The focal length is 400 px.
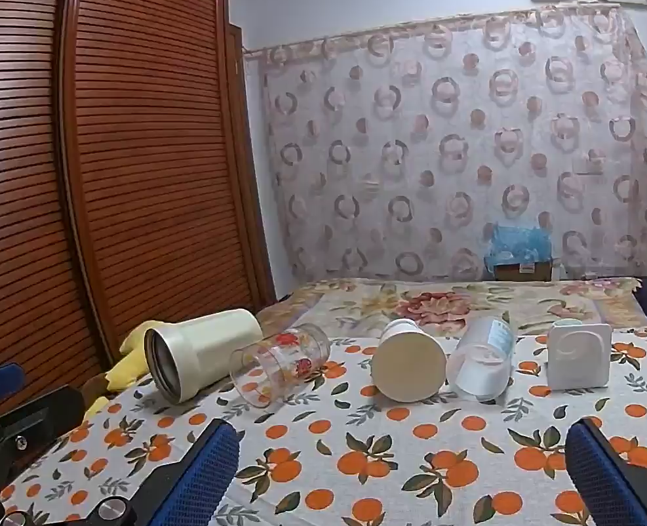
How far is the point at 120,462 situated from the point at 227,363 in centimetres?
17.5

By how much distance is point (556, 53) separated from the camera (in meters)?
1.690

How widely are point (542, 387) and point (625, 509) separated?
31.4 cm

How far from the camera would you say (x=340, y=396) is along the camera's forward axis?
391 mm

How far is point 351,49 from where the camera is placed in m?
2.148

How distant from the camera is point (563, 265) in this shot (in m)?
1.917

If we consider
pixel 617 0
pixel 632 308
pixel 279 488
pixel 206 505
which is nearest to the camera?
pixel 206 505

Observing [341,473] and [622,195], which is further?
[622,195]

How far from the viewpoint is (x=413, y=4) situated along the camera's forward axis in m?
1.961

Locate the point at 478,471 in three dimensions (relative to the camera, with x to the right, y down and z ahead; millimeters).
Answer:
(106, 148, 244)

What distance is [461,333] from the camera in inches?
43.18

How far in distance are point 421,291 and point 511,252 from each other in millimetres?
775

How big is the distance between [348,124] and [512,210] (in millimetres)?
1053

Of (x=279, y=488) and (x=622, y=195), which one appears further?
(x=622, y=195)

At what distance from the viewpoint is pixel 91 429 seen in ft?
1.299

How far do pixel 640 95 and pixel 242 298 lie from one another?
2199mm

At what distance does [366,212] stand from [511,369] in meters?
2.012

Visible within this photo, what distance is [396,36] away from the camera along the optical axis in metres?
2.031

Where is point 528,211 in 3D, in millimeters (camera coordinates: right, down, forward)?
(1087, -304, 1976)

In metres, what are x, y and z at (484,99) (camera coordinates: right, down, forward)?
(0.821, -0.909, 1.931)

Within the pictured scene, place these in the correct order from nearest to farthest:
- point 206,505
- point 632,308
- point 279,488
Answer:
point 206,505, point 279,488, point 632,308

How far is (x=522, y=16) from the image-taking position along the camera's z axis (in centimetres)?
172.0

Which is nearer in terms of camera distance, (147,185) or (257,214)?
(147,185)
